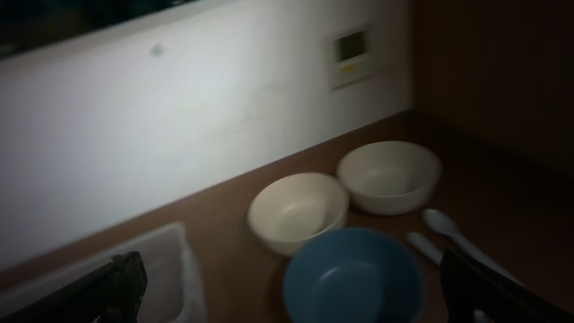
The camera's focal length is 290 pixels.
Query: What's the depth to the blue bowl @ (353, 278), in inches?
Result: 16.5 in
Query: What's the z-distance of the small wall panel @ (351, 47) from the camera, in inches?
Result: 26.5 in
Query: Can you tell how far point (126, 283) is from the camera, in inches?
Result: 3.3 in
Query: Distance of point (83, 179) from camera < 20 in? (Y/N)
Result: N
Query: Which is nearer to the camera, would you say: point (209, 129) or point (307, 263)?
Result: Point (307, 263)
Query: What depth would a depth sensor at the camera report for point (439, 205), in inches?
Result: 19.7 in
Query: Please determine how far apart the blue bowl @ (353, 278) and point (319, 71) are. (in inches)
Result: 18.4 in
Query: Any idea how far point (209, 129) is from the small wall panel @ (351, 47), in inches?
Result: 15.0 in
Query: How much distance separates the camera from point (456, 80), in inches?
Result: 25.0 in
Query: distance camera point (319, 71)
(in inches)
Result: 27.1 in
